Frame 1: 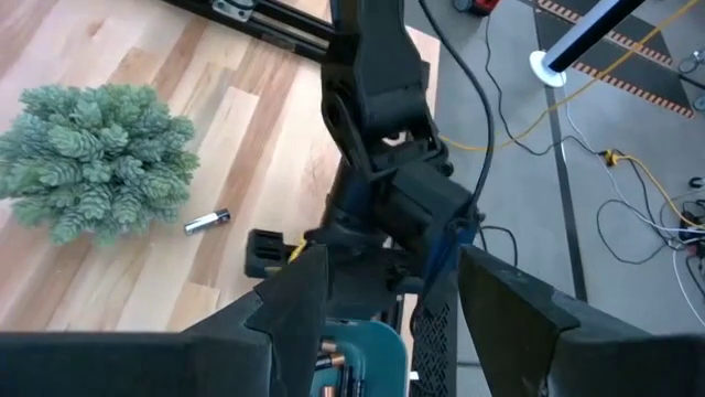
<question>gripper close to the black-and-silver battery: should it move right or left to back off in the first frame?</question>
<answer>Right</answer>
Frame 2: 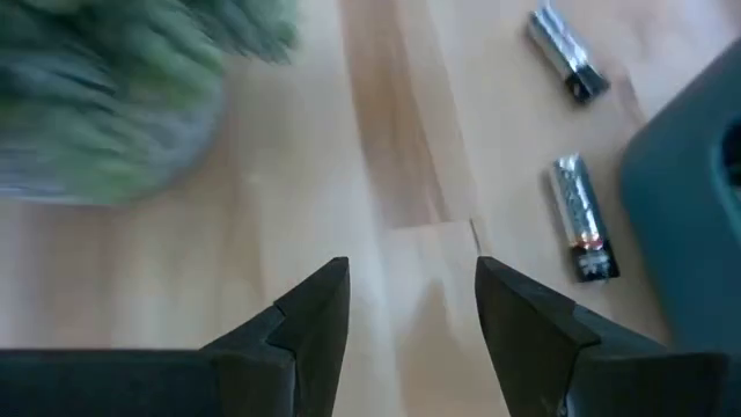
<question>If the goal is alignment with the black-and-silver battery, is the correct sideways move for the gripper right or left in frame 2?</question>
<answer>Right</answer>
